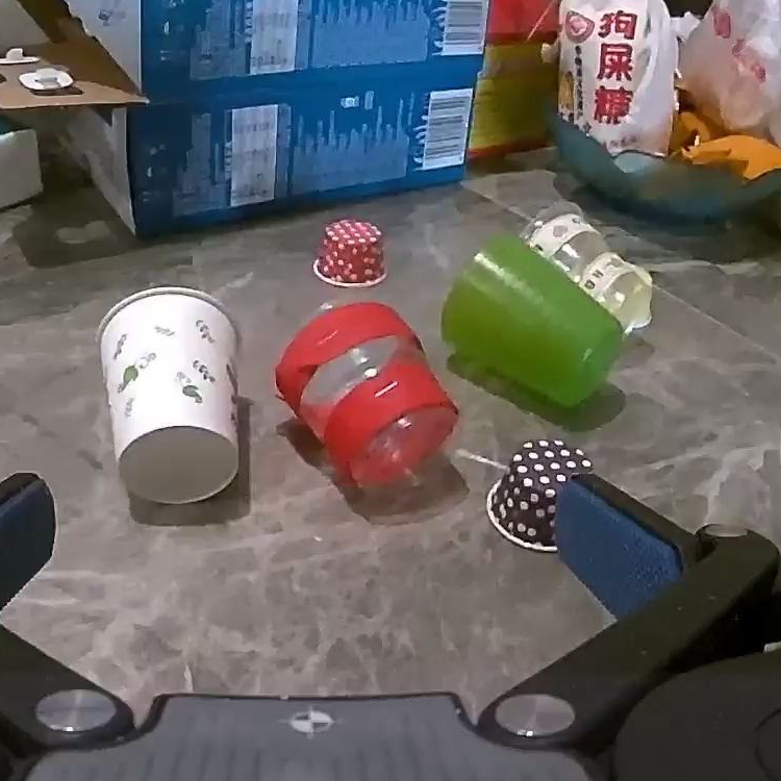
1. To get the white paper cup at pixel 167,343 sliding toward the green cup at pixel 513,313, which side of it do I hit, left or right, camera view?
left
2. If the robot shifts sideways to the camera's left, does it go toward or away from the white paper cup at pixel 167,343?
toward
